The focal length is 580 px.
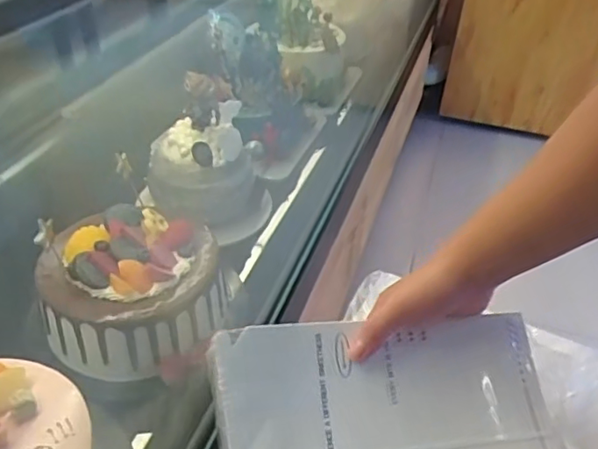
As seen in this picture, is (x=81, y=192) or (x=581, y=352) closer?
(x=581, y=352)

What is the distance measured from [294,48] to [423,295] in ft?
2.46

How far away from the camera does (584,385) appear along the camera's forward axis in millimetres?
565

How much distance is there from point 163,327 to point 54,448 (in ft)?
0.49

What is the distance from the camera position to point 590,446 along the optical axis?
0.51m

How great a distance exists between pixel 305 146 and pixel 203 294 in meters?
0.51

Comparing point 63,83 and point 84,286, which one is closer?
point 84,286

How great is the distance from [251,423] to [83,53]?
2.647ft

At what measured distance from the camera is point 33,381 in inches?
18.95

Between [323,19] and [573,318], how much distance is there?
97.7cm

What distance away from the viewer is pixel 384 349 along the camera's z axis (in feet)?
1.53

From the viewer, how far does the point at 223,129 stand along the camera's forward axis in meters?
0.75

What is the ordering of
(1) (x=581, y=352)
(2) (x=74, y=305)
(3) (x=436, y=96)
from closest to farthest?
(2) (x=74, y=305) < (1) (x=581, y=352) < (3) (x=436, y=96)

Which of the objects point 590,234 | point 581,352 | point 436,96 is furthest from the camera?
point 436,96

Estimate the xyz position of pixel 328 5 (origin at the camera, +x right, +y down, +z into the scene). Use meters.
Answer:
(0.071, -0.527, 1.394)

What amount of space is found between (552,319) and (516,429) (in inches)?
44.49

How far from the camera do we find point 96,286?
562 mm

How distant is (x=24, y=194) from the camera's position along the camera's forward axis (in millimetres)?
1054

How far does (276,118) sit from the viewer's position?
3.052 feet

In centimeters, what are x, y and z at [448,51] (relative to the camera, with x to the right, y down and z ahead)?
(56.2, -65.1, 217.4)

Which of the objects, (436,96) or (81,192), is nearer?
(81,192)

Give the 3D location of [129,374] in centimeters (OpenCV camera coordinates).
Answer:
(-17.0, 15.0, 57.9)

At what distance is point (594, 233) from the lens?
423 millimetres
